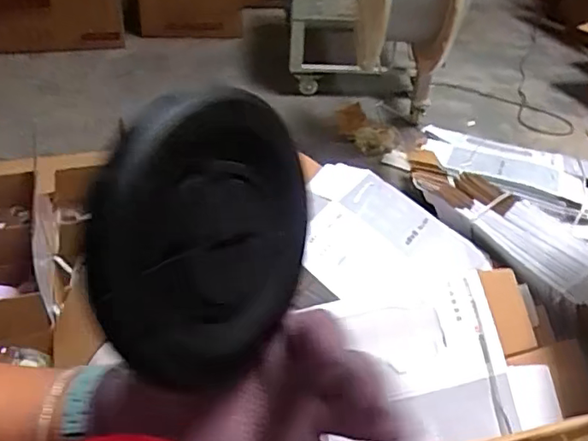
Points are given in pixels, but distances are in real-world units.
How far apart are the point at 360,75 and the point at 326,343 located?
1938 mm

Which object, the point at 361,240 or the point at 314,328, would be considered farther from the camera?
the point at 361,240

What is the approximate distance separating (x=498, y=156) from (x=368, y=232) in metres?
0.631

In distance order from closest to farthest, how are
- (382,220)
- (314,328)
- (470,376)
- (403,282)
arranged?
(314,328) < (470,376) < (403,282) < (382,220)

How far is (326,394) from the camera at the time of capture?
30.4 cm

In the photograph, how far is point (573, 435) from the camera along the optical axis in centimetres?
75.3

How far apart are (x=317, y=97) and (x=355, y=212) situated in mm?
1151

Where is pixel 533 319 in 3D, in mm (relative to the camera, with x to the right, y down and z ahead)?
(387, 159, 898)

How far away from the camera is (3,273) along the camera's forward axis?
32.97 inches

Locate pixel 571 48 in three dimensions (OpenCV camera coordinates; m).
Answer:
(1.220, -0.757, 2.448)

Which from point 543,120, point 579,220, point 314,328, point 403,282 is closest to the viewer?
point 314,328

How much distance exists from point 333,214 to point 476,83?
1.252m

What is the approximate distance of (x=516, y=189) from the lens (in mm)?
1368

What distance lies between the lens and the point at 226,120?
247mm

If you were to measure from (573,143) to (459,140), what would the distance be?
0.542 meters

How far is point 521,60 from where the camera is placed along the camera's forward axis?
2.413 m

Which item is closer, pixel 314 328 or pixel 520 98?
pixel 314 328

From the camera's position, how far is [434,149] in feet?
5.034

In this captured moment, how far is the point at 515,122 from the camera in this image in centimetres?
188.2

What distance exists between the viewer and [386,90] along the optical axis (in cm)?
211.4

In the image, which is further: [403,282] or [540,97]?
[540,97]

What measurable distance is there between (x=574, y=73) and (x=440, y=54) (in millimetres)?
1112

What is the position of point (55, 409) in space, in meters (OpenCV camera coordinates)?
(-0.132, 0.105, 0.312)
